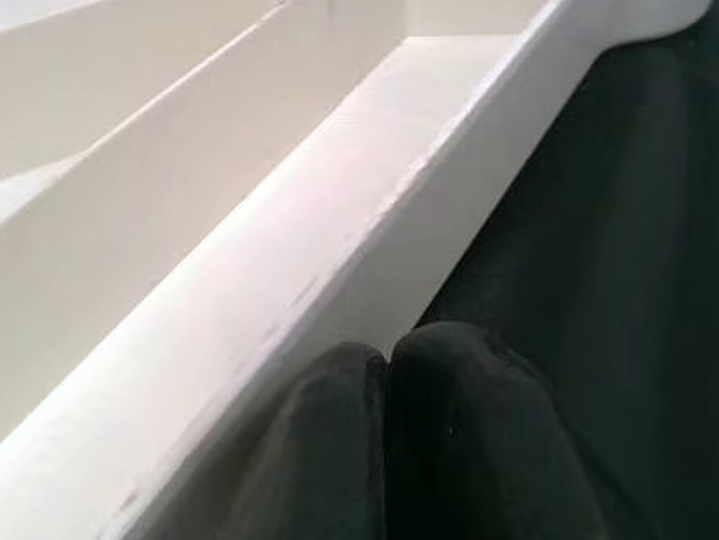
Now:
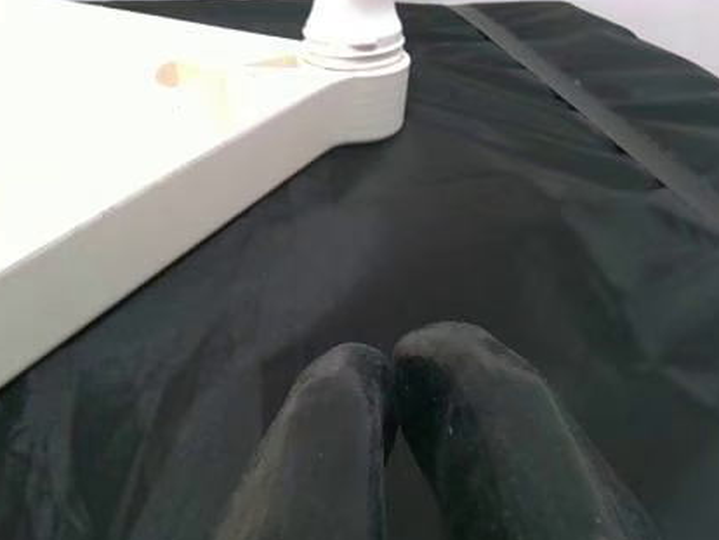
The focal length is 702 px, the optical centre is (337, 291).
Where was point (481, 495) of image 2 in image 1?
on the gripper
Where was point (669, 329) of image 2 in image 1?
out of view
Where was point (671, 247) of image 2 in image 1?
out of view
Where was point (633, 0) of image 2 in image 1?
out of view
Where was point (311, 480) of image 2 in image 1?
on the gripper
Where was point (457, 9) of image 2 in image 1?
out of view
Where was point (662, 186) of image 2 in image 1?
out of view
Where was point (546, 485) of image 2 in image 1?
on the gripper
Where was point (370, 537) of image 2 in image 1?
on the gripper
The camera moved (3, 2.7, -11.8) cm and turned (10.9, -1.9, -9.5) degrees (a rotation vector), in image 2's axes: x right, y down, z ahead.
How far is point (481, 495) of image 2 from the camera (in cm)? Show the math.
Same point in image 1: it moves with the camera, so can't triangulate
Depth by eye ≈ 6.5 cm
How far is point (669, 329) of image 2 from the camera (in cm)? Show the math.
Same point in image 1: out of view, so can't triangulate
Depth by eye ≈ 19.4 cm
